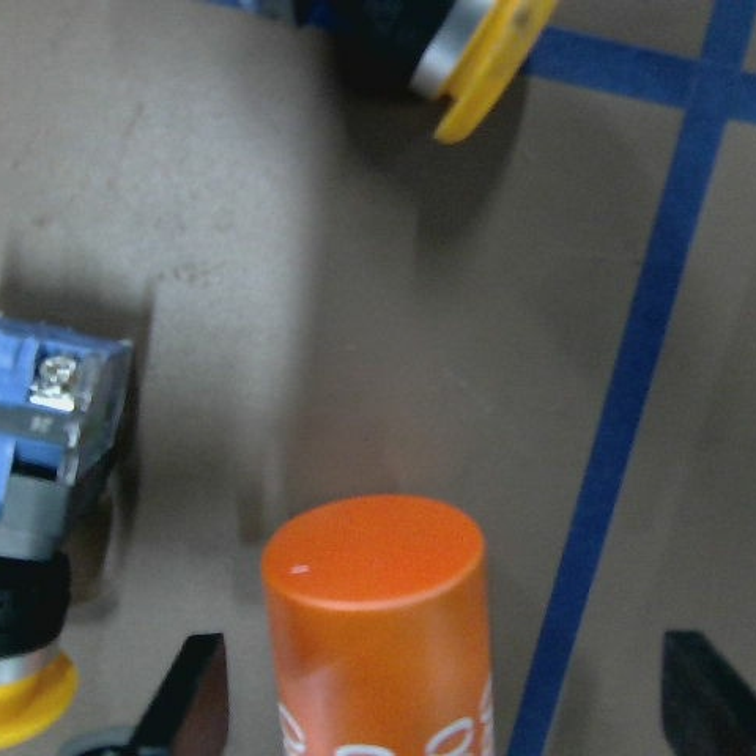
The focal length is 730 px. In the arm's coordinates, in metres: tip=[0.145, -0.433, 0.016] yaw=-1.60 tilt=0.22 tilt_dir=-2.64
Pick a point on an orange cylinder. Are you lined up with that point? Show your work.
Orange cylinder: pixel (375, 578)
Going straight down, the gripper lands at: (447, 642)
Error right in the picture ≈ -0.017 m
Error up in the picture ≈ 0.026 m
Picture right, in the arm's axes = (cos(yaw), sin(yaw)) = (cos(-1.60), sin(-1.60)) = (-0.029, -1.000)
Picture up, in the arm's axes = (-sin(yaw), cos(yaw)) = (1.000, -0.029)
Move = error right × picture right + error up × picture up = -0.017 × (-0.029, -1.000) + 0.026 × (1.000, -0.029) = (0.026, 0.016) m
Goal = tip + move = (0.145, -0.433) + (0.026, 0.016) = (0.171, -0.417) m
Distance to move = √(0.026² + 0.016²) = 0.031 m
Lined up (within 0.02 m)? 0.031 ≥ 0.02, so no
